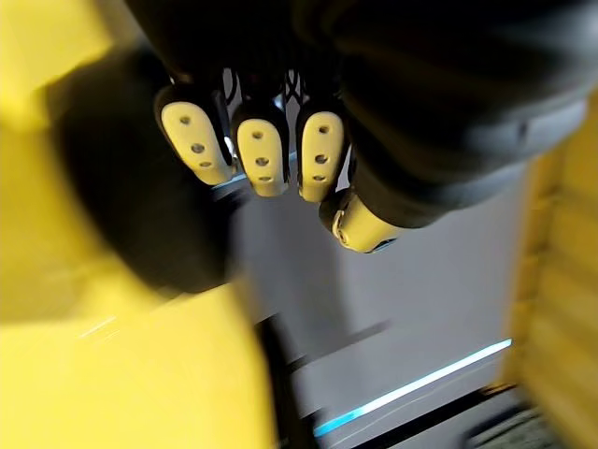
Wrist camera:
* **the point at (208, 297) distance from viewpoint:** 275 mm
* **the dark housing seen at (140, 187) z distance from camera:** 137 mm
* **the point at (113, 281) z distance from camera:** 130 mm
* **closest between the point at (198, 279) and the point at (20, 188):** the point at (20, 188)
* **the point at (208, 297) → the dark housing seen at (140, 187) length:** 163 mm
* **straight-line distance the point at (113, 281) to the point at (20, 188):** 51 mm
